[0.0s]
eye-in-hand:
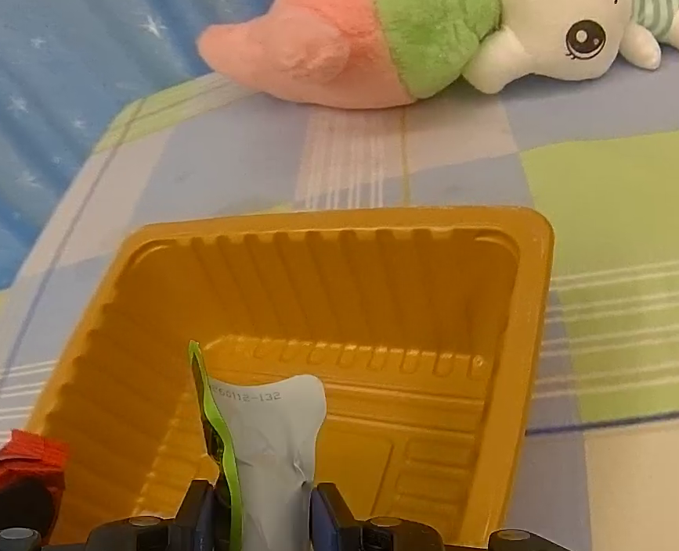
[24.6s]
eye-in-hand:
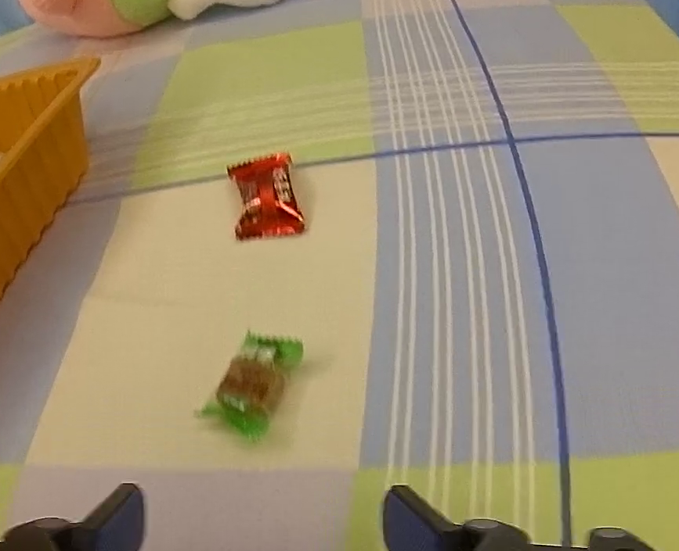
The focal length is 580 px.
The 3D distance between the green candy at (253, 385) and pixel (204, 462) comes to 0.035 m.
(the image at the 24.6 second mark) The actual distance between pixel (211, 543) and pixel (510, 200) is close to 0.198 m.
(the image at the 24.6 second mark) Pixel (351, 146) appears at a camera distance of 0.315 m.
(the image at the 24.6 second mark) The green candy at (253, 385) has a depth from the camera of 0.210 m.
